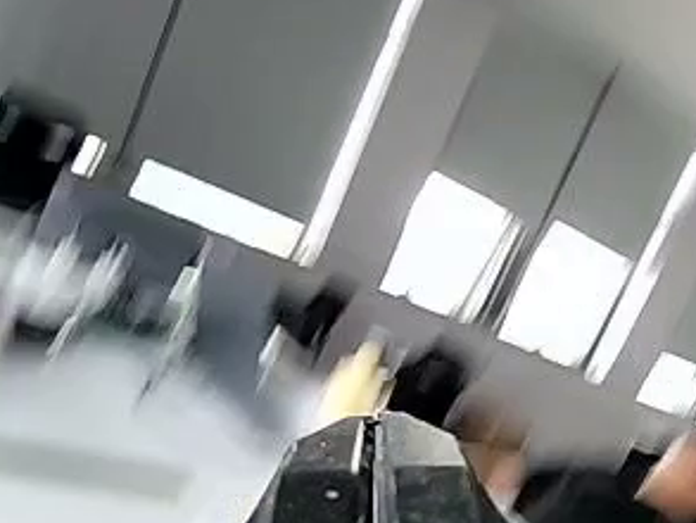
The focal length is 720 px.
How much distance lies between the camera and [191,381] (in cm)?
117.7

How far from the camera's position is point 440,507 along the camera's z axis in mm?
67

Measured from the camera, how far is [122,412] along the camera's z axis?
2.971 feet

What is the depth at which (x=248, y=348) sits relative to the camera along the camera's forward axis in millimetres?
1033

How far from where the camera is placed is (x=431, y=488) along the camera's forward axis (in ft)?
0.227

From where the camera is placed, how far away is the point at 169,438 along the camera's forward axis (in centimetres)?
87.2

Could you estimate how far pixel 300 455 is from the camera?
78 millimetres
